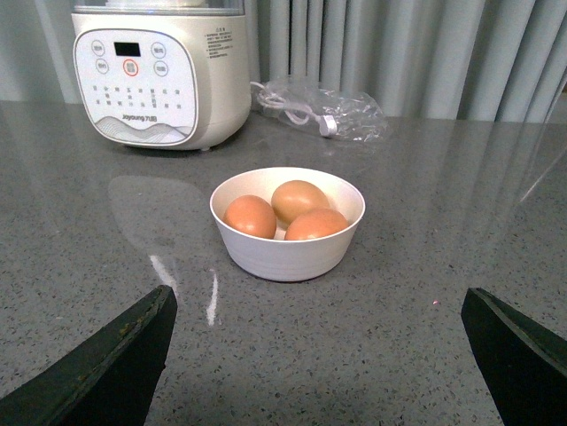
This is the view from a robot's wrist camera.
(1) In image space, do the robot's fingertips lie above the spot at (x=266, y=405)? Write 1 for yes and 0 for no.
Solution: 1
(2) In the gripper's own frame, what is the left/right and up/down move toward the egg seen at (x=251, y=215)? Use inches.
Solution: left: 1.3 / down: 2.5
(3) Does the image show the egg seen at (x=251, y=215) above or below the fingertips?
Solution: above
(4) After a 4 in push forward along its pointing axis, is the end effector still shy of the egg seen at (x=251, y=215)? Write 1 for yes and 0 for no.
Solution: 1
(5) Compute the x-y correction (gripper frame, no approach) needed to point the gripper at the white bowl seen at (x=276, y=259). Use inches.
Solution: left: 0.5 / down: 2.9
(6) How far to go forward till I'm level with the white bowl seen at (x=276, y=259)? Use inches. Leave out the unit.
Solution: 4.6
